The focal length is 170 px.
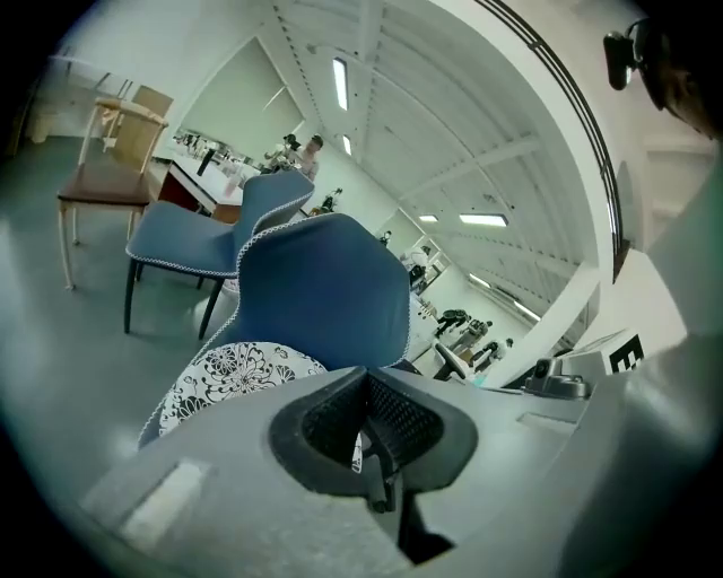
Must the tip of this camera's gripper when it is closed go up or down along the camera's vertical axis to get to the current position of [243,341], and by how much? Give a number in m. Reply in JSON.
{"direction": "down", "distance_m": 0.086}

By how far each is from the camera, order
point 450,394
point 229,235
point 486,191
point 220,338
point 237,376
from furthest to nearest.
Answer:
1. point 486,191
2. point 229,235
3. point 220,338
4. point 237,376
5. point 450,394

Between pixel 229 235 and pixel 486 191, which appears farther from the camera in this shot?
pixel 486 191

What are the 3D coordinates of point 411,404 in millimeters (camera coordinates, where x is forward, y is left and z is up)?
(69, -23, -55)

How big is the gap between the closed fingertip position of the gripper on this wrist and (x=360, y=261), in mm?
314

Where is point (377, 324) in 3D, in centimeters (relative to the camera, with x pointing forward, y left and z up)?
(43.4, -3.9, -10.0)

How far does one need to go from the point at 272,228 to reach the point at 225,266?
35.4 centimetres

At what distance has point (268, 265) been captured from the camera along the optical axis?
324 millimetres

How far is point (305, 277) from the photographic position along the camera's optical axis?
368 mm

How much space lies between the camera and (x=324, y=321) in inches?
16.10

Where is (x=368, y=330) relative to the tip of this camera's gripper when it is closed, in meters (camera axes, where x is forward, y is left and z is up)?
(0.323, -0.008, -0.061)

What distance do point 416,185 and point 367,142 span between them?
1658 mm

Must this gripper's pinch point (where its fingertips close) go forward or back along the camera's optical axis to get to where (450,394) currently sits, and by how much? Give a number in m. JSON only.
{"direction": "back", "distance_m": 0.041}

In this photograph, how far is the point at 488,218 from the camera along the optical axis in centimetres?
221.9

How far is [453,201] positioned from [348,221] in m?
3.890

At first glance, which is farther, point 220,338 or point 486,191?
point 486,191

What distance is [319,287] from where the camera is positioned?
0.384 meters

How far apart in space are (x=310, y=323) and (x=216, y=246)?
490 millimetres

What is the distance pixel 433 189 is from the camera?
3451 millimetres

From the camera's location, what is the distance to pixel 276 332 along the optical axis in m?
0.394

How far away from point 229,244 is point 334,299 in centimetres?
53.7

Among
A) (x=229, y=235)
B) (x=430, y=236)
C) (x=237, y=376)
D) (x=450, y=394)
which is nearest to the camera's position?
(x=450, y=394)

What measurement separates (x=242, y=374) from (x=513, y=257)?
177.09 inches

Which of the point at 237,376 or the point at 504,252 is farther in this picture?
the point at 504,252

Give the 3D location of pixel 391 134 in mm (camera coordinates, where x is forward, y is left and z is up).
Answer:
(2672, -559, 2966)

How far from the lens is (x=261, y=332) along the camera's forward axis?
0.387 metres

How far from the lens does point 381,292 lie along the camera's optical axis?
1.407ft
